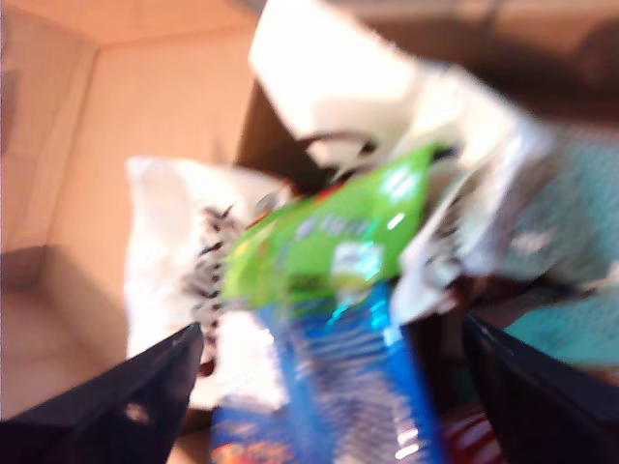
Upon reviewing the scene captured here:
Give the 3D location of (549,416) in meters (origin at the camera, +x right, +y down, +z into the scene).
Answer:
(0.048, 0.037, 0.090)

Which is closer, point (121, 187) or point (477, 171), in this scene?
point (477, 171)

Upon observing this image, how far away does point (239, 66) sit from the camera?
196mm

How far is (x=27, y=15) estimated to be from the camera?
289 mm

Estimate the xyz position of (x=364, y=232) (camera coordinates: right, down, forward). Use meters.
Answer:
(0.014, -0.001, 0.125)

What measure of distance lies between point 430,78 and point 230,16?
0.370 feet

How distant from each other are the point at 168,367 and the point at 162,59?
0.646 feet

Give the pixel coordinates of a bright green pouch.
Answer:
(334, 242)

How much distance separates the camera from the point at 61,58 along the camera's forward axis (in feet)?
1.010

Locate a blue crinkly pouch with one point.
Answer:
[338, 387]

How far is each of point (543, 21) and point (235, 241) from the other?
0.435ft

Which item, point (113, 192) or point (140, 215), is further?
point (113, 192)

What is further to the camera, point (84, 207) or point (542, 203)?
point (84, 207)

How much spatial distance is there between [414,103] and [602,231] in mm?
87

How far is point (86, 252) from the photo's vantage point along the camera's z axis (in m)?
0.304

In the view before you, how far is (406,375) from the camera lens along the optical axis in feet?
0.390

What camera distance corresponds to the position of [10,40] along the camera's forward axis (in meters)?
0.294

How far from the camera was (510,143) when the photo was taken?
4.39 inches

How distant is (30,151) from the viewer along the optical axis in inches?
12.48
